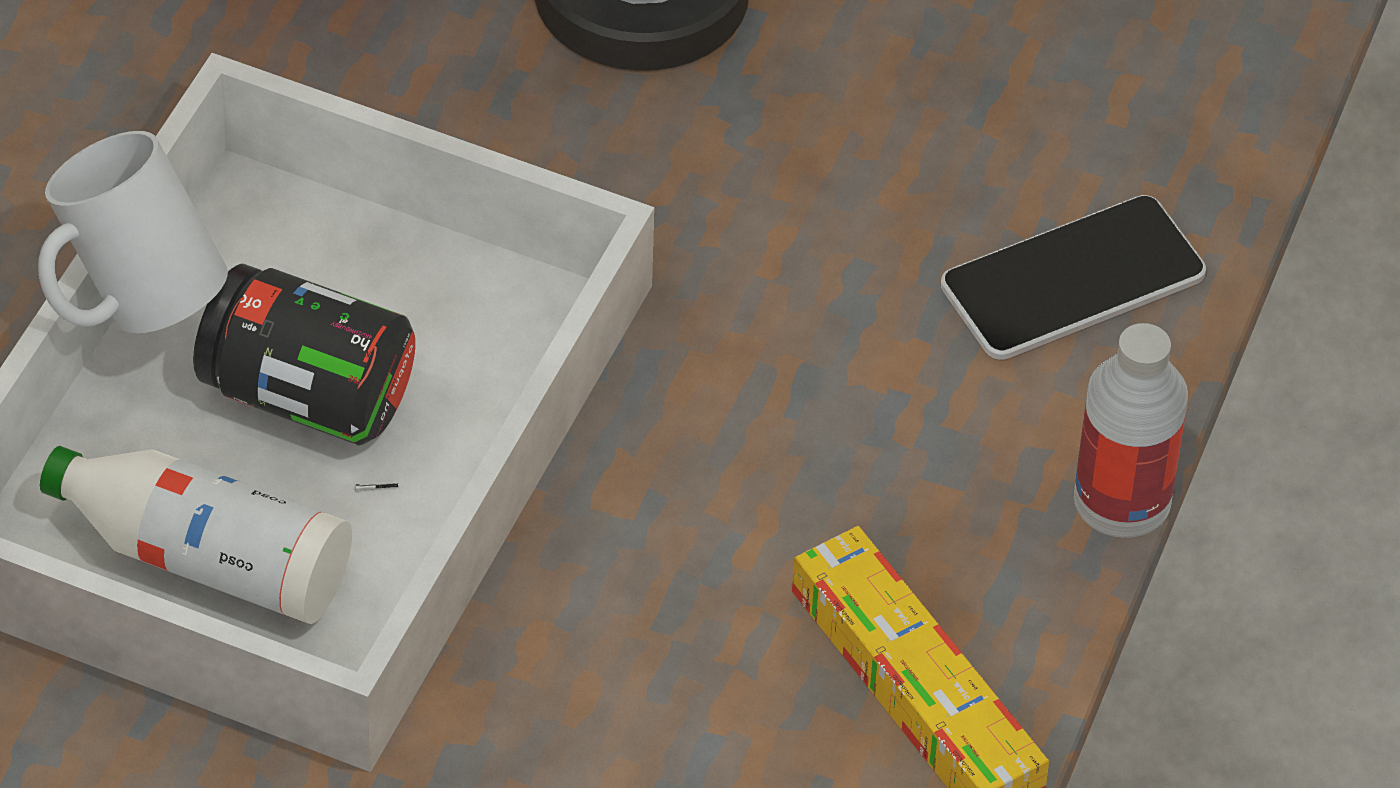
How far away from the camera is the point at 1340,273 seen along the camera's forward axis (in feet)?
13.897

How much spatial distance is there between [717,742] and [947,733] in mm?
136

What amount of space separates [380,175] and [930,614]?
470mm

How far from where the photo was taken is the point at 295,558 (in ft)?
10.206

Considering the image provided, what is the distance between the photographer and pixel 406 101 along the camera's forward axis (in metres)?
3.416

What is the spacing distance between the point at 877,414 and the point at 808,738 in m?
0.244

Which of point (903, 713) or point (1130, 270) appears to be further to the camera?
point (1130, 270)

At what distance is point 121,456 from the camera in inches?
124.40

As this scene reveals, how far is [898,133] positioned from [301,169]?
378mm

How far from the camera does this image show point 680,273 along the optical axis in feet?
10.936

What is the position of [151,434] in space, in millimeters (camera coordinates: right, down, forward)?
(-330, 24, 3239)

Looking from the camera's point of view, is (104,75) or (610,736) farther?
(104,75)

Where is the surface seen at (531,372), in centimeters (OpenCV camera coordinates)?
(-10.3, -1.3, 327.7)

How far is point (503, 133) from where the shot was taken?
3401 mm

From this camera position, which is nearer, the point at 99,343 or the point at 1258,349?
the point at 99,343

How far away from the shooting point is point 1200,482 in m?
4.102

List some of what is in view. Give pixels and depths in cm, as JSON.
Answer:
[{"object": "mug", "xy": [130, 236], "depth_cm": 316.1}, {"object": "jar", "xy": [305, 353], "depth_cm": 318.6}]

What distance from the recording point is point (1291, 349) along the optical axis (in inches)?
164.81
